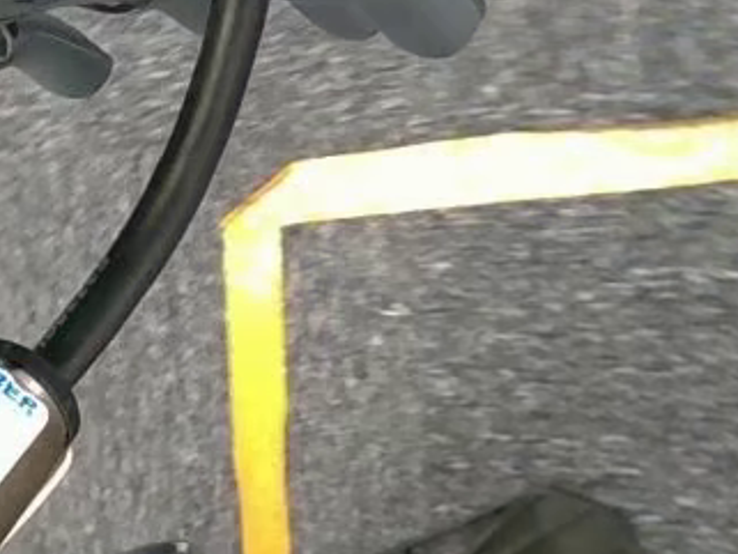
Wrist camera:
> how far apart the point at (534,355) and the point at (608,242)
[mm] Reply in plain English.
About 89 millimeters, straight-line.
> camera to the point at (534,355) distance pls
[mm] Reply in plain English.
696 millimeters from the camera.
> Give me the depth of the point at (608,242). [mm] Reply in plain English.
Roughly 685 millimeters.
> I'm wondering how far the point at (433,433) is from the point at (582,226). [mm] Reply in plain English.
Roughly 175 millimeters in a straight line.
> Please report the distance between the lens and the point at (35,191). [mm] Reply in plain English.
I'd say 794 millimeters.
